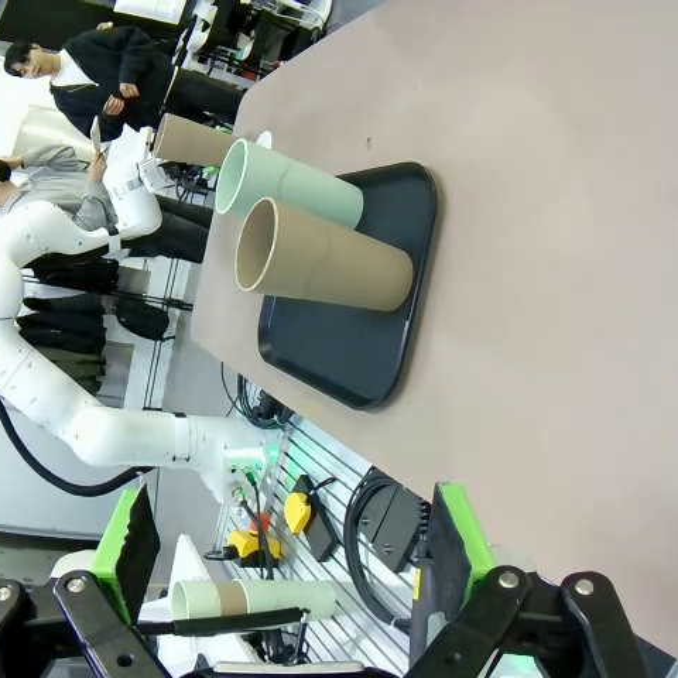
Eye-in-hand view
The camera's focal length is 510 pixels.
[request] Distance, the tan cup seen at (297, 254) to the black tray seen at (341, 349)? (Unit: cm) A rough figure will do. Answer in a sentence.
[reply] The vector from the tan cup seen at (297, 254) to the black tray seen at (341, 349) has a length of 19 cm.
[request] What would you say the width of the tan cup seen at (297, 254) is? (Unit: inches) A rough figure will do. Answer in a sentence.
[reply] The physical width of the tan cup seen at (297, 254) comes out to 3 in.
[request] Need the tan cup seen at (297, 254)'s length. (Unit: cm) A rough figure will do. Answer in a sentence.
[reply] At full length, the tan cup seen at (297, 254) measures close to 17 cm.
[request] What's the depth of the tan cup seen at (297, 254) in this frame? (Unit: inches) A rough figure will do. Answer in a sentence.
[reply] Measured from the camera, the tan cup seen at (297, 254) is 17 in away.
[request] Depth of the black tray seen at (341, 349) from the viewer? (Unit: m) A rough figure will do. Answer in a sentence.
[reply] The depth of the black tray seen at (341, 349) is 0.59 m.
